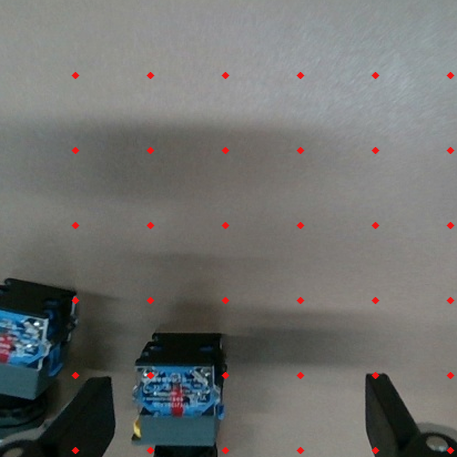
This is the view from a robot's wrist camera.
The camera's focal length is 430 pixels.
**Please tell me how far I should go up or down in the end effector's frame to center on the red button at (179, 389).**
0.3 in down

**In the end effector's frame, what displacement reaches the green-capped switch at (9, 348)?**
3.7 in to the left, 0.4 in up, 0.4 in forward

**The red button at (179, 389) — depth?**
6.9 in

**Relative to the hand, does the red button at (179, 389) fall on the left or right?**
Left

